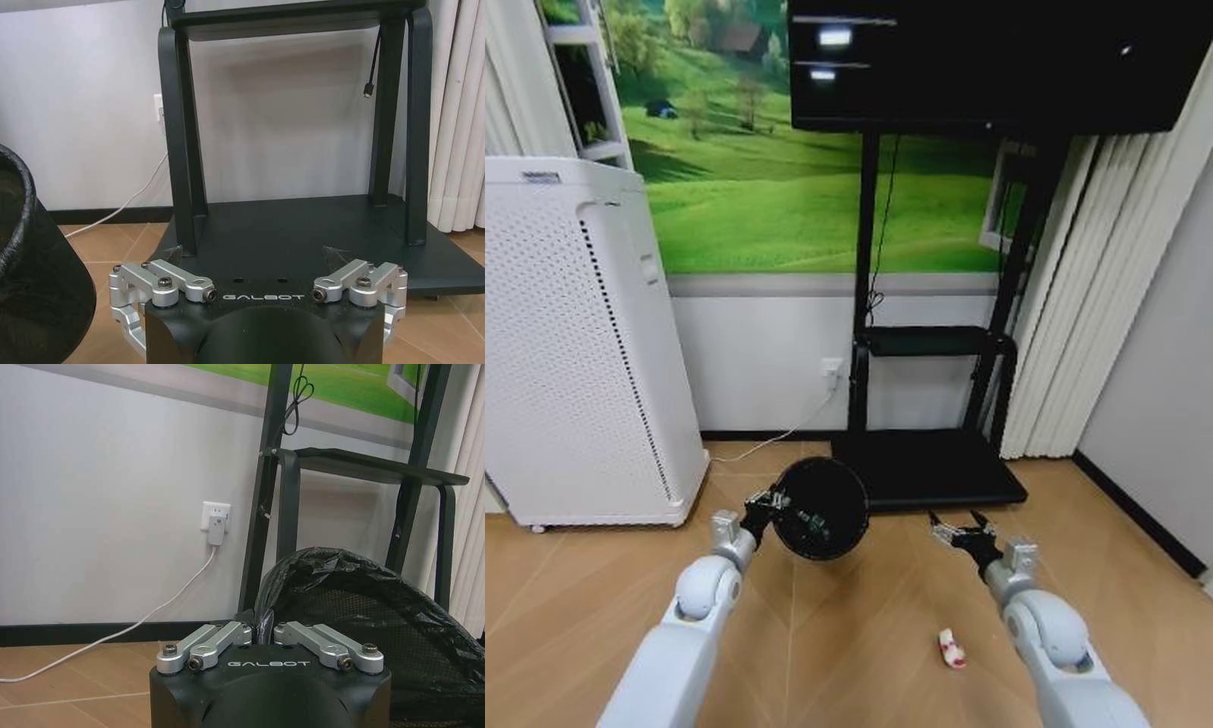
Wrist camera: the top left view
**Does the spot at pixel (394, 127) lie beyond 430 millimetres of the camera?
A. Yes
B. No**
A

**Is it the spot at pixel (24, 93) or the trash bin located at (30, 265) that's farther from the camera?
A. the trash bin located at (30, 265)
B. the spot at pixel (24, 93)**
B

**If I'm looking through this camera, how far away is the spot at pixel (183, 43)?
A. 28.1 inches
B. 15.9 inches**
A

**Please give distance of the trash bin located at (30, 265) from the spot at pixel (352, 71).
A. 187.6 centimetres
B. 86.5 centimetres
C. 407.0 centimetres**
B

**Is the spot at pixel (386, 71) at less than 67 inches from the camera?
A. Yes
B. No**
A

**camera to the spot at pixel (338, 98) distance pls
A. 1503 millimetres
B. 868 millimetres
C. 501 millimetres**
B

